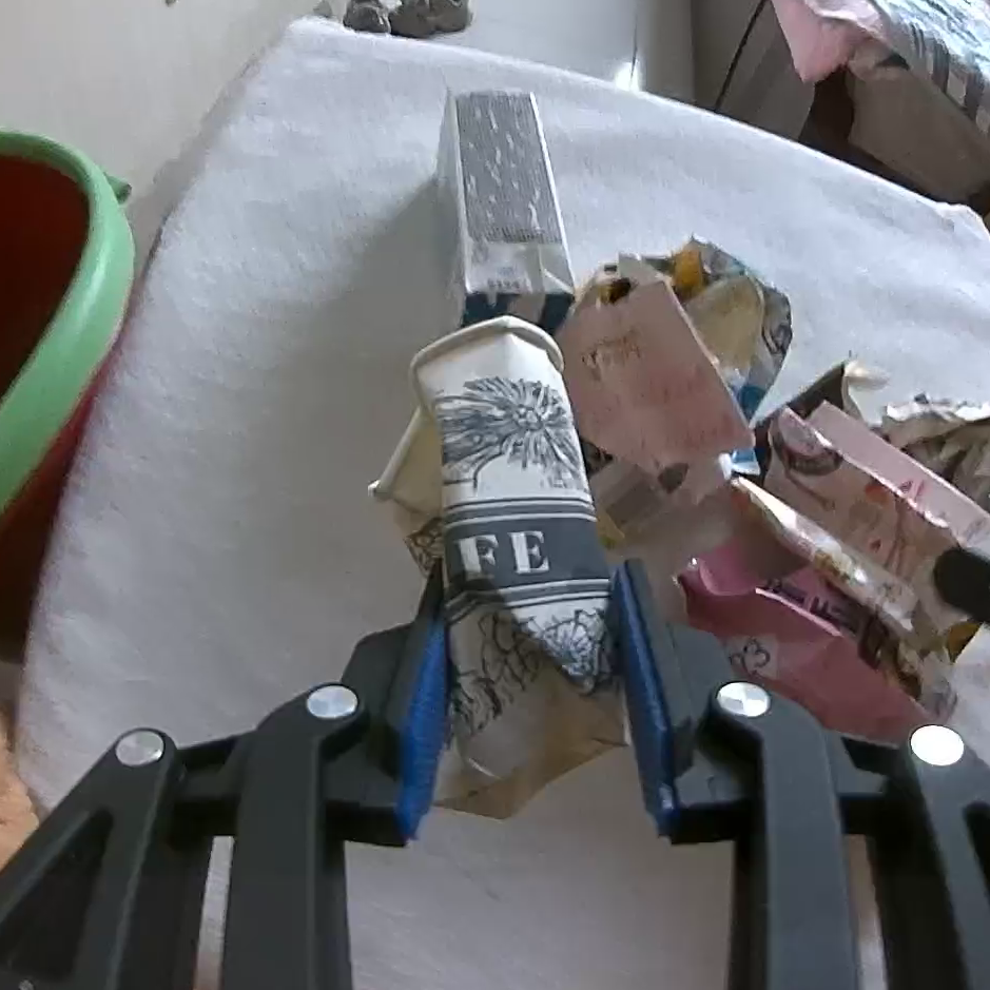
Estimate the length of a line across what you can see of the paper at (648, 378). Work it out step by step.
True size ≈ 5.4 cm
Edges: (624, 297), (675, 465)
Size in the image = √((675 − 624)² + (465 − 297)²) = 176 px
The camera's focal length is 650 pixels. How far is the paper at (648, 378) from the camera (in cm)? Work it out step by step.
Depth = focal length × true size / size in the image = 650 × 5.4 / 176 = 19.9 cm
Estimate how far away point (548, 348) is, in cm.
12.8
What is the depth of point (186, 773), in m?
0.066
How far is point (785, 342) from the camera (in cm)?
25.3
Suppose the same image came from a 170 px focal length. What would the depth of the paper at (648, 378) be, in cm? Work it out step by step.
Depth = focal length × true size / size in the image = 170 × 5.4 / 176 = 5.2 cm
